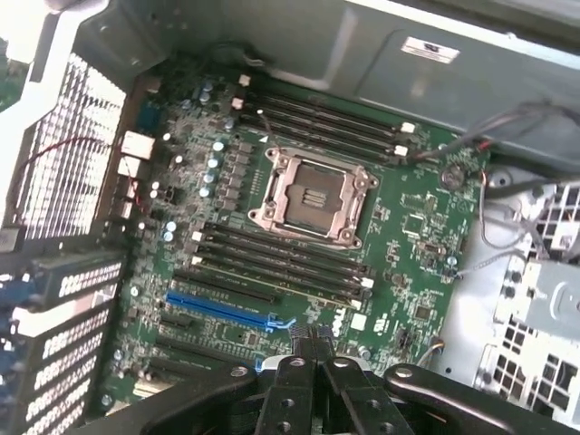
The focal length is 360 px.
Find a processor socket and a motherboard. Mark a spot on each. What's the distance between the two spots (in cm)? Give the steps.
Processor socket: pixel (314, 195), depth: about 31.8 cm
Motherboard: pixel (291, 215), depth: about 31.6 cm
Offset in the image plane: about 2.7 cm
Depth offset = 31.8 - 31.6 = 0.2 cm
Straight-line distance = sqrt(offset in the image plane^2 + depth offset^2) = sqrt(2.7^2 + 0.2^2) = 2.7 cm
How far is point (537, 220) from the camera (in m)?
0.31
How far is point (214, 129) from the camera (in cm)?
31.6
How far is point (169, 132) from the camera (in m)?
0.32
